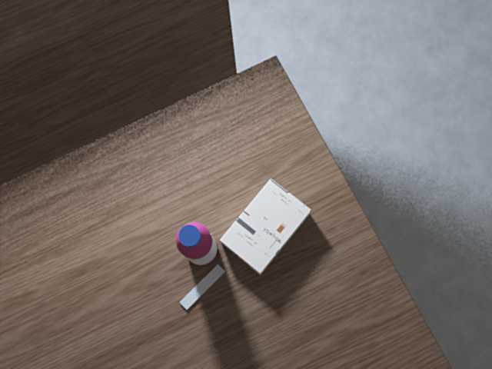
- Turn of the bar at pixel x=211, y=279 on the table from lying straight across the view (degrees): 45 degrees
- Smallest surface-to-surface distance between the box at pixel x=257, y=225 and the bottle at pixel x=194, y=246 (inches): 0.3 inches
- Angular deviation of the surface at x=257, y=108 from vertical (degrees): 90 degrees
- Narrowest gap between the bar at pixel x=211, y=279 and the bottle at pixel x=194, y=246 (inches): 0.4 inches
